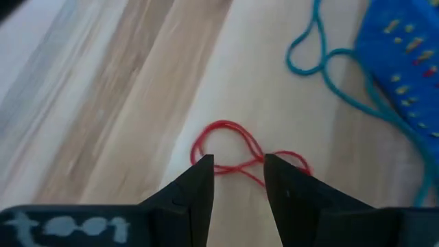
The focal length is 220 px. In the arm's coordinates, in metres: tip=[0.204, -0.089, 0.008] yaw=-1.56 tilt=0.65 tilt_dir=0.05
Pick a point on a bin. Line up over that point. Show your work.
Bin: at (405, 56)
Spot straight below the gripper: (239, 169)
Gap right in the image ~ 0.080 m
Gap up in the image ~ 0.049 m
Image right, in the arm's axes = (cos(yaw), sin(yaw)) = (cos(-1.56), sin(-1.56)) = (0.011, -1.000)
Image up, in the arm's axes = (-sin(yaw), cos(yaw)) = (1.000, 0.011)
Move = gap right * image right + gap up * image up = 0.080 * (0.011, -1.000) + 0.049 * (1.000, 0.011) = (0.050, -0.079) m
Goal = tip + move = (0.204, -0.089) + (0.050, -0.079) = (0.254, -0.168) m
Length of the move = sqrt(0.050**2 + (-0.079)**2) = 0.093 m
Lined up already (within 0.02 m)? 0.093 >= 0.02, so no
